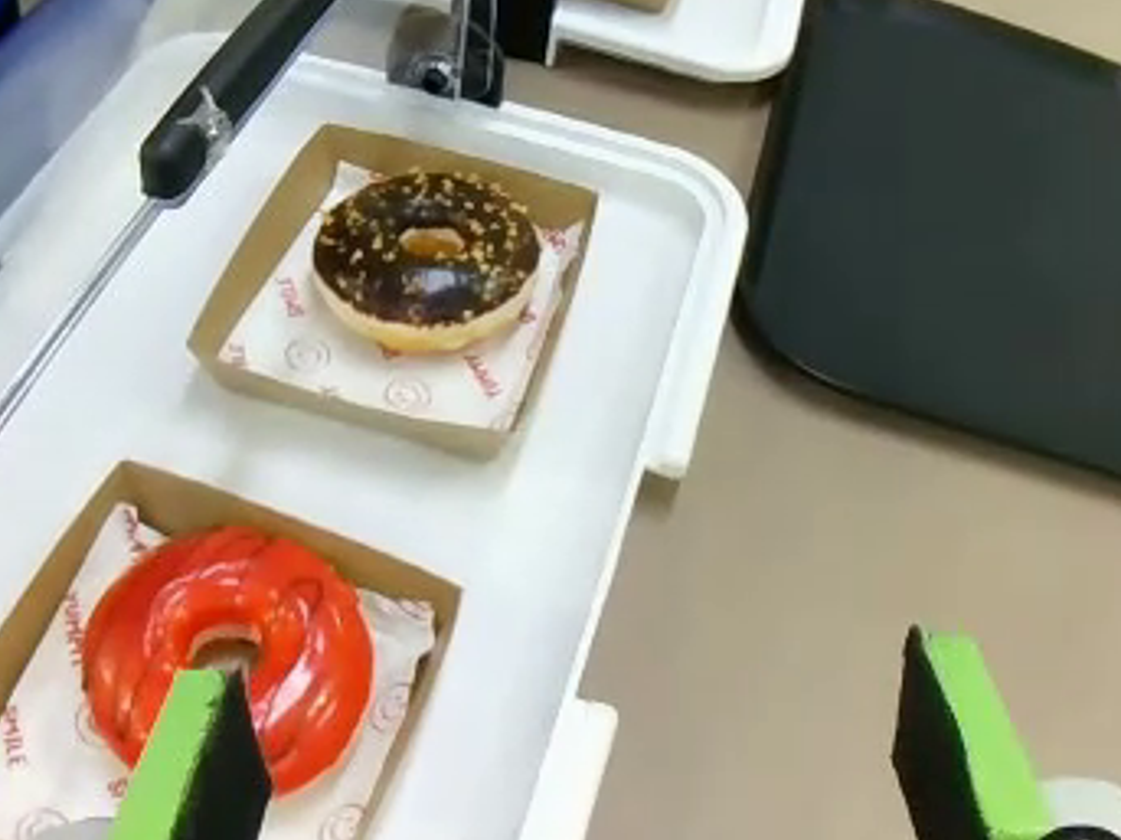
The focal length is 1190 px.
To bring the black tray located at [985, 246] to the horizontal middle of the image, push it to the left.
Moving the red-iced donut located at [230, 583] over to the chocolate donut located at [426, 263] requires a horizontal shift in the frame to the right.
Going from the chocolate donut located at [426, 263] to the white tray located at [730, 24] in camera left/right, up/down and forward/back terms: 0.166m to the right, 0.149m up and 0.185m forward.
